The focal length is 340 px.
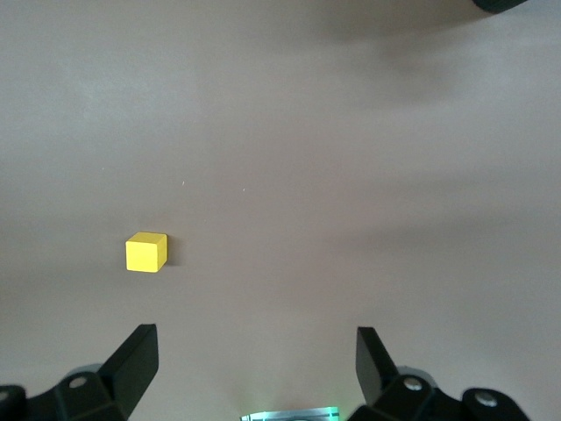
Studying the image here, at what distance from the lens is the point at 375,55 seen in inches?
19.67

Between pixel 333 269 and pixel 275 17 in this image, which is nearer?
pixel 275 17

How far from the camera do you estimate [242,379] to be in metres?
0.646

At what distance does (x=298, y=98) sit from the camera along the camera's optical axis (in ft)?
1.691

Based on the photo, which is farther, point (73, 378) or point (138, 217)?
point (138, 217)

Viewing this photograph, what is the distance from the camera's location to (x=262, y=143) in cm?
53.2

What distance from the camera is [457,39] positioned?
494 mm

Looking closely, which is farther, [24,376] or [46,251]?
[24,376]

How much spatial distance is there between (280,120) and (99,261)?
39.3 cm

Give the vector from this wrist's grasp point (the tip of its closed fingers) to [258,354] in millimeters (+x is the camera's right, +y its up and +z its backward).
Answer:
(-35, -207, -468)

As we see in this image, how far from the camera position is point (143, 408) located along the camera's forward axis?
664mm

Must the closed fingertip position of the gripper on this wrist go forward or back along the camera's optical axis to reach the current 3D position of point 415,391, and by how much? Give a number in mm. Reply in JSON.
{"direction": "back", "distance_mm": 63}

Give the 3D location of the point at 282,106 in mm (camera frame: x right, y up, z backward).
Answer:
(0, 161, -518)

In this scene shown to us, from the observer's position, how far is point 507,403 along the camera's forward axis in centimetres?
9.4

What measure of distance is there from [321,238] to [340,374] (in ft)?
0.912

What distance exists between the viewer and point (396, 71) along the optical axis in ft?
1.658

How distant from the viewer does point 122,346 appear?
12.9 centimetres

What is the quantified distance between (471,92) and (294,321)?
18.71 inches

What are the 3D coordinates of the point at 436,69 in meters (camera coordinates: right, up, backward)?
(0.231, 0.213, -0.505)

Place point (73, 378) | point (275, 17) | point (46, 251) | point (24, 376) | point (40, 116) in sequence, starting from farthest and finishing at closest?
point (24, 376) > point (46, 251) > point (40, 116) > point (275, 17) > point (73, 378)

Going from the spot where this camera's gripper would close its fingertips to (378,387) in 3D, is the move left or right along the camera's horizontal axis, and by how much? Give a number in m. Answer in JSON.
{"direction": "right", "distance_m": 0.044}

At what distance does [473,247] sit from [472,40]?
0.327 metres

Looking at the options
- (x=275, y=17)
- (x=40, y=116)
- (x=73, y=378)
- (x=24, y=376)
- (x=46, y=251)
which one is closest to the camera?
(x=73, y=378)

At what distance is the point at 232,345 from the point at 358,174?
15.04 inches

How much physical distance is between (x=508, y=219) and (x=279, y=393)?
522 mm

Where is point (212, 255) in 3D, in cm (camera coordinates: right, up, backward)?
(-12.0, -7.5, -58.1)

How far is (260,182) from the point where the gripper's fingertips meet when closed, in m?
0.400
